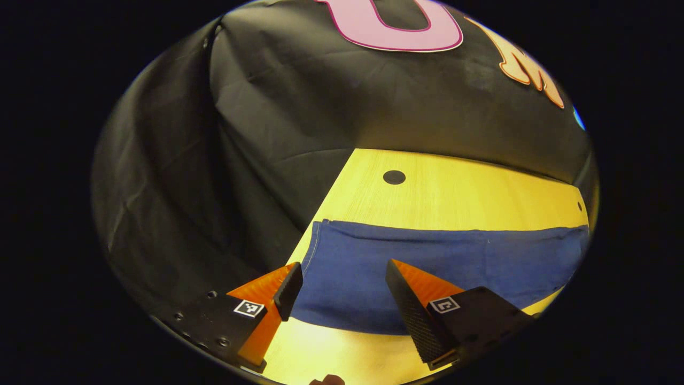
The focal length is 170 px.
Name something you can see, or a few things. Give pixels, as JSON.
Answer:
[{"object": "jeans", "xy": [427, 267]}]

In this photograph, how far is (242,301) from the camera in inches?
2.43

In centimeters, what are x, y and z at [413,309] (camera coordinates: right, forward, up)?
(4.2, 7.1, -7.5)

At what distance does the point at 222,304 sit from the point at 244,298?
0.060 ft

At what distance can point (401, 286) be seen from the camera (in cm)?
10.2

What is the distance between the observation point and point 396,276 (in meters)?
0.114

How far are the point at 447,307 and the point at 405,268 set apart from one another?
0.206 ft

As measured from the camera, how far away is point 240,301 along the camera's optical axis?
0.062m

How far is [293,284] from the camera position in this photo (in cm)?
11.2

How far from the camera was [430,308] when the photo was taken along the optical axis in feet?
0.197

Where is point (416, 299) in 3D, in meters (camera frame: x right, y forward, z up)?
(0.044, 0.075, -0.069)

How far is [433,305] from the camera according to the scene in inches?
2.35

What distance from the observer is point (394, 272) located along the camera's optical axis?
120 millimetres
